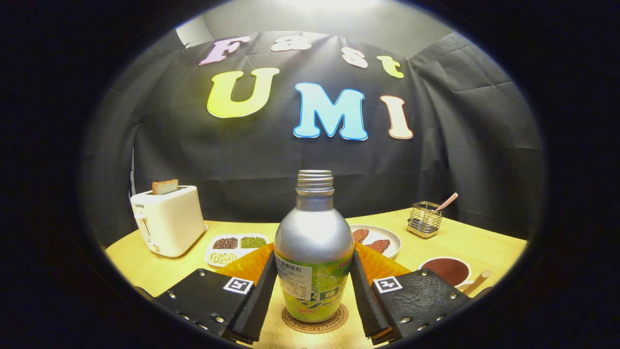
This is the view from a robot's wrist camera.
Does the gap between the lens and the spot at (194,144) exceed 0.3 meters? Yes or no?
yes

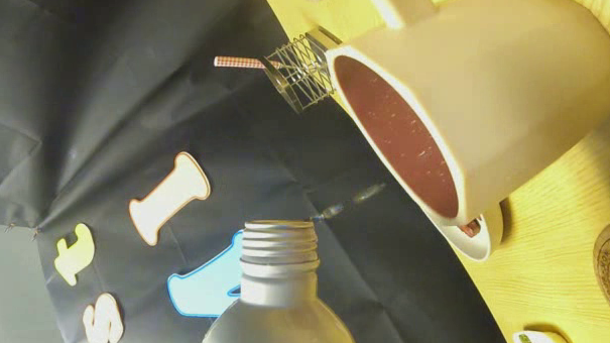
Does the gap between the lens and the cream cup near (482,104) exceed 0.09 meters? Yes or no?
no

